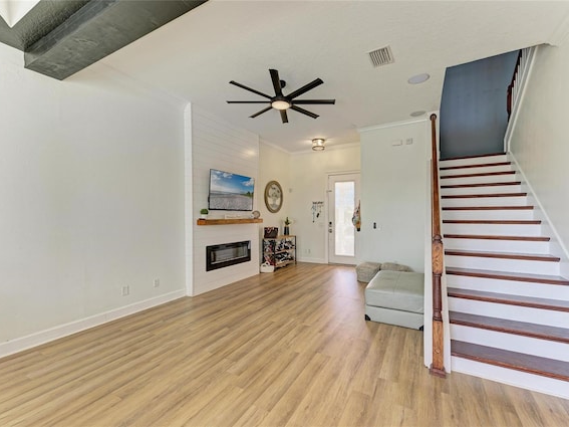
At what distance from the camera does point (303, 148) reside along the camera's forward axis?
677 cm

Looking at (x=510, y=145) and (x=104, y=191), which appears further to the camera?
(x=510, y=145)

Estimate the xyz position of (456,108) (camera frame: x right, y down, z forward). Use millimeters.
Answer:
(3777, -2318, 5584)

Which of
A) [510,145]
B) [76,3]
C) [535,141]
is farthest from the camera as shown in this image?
[510,145]

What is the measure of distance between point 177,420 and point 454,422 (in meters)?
1.71

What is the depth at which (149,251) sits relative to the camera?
3715 millimetres

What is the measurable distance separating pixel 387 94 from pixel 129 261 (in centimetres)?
425

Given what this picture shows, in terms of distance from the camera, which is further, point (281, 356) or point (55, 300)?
point (55, 300)

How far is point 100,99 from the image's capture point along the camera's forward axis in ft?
10.6

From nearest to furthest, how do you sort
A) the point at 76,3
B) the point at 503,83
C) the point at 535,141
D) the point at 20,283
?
the point at 76,3 → the point at 20,283 → the point at 535,141 → the point at 503,83

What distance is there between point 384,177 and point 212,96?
3.47 metres

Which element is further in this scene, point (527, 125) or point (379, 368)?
point (527, 125)

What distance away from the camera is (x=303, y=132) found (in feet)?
17.9

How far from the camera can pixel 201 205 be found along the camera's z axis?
444cm

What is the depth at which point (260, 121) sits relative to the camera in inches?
191

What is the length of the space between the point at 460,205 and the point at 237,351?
3482mm

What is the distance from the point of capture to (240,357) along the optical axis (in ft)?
7.86

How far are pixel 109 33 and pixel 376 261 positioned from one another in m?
5.03

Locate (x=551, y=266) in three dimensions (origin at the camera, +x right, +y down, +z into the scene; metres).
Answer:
(2.59, 0.51, 2.42)

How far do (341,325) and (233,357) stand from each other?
1283 mm

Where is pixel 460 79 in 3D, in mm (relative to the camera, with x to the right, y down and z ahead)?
(3860, -2931, 5572)

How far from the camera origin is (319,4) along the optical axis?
2154mm

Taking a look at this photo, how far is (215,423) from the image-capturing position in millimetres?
1639
